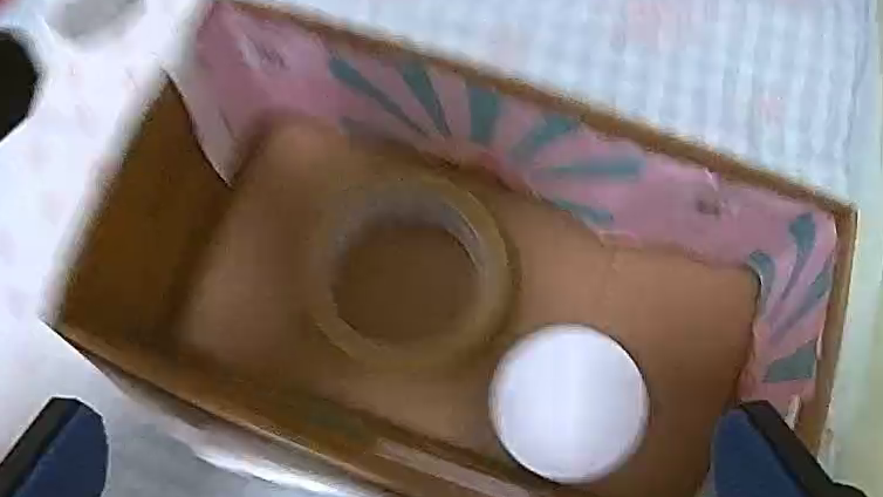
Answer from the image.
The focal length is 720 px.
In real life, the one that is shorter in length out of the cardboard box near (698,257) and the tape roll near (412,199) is the tape roll.
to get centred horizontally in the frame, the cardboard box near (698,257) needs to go left.
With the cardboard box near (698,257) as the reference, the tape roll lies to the left in the picture.
